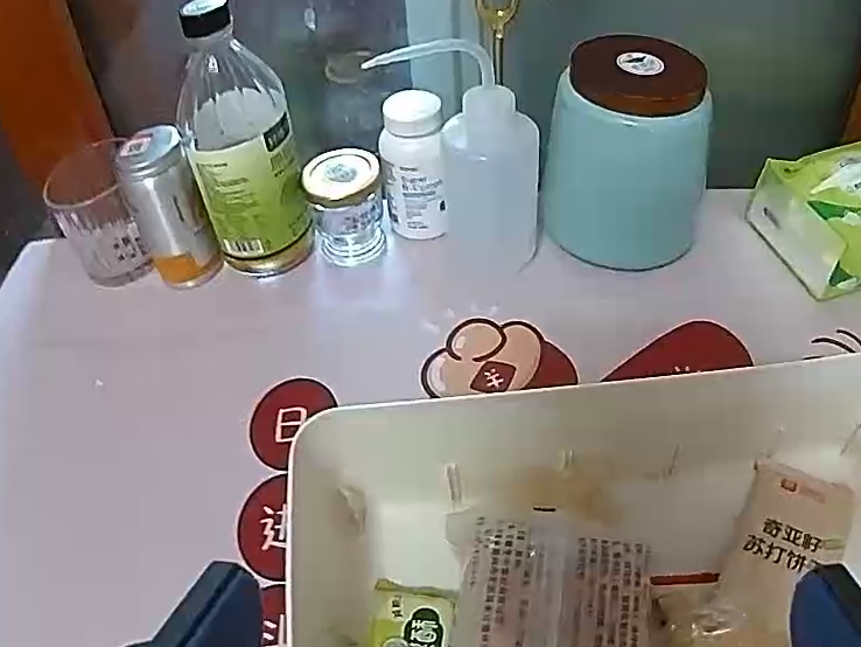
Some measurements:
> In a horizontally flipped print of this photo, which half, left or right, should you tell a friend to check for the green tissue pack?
left
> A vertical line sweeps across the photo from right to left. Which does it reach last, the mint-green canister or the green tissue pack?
the mint-green canister
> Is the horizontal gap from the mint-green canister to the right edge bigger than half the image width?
no
